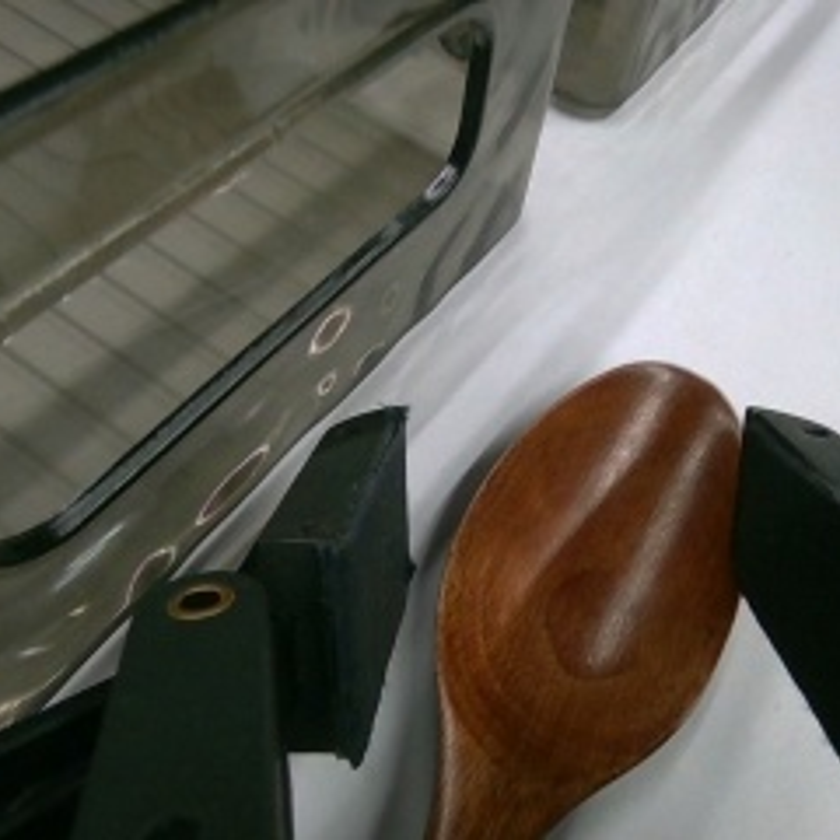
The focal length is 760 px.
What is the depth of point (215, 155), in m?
0.070
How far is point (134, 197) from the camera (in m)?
0.064
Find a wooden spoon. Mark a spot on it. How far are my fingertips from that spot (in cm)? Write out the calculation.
Where the fingertips would meet: at (572, 471), depth ≈ 11.4 cm
Wooden spoon: at (600, 579), depth ≈ 8.9 cm
Forward = object depth − fingertip depth = 8.9 − 11.4 = -2.5 cm
Right of the fingertips ≈ 0.1 cm
Down from the fingertips ≈ 1.1 cm
Straight-line distance = √(forward² + right² + down²) = √((-2.5)² + 0.1² + 1.1²) = 2.7 cm
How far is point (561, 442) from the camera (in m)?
0.100
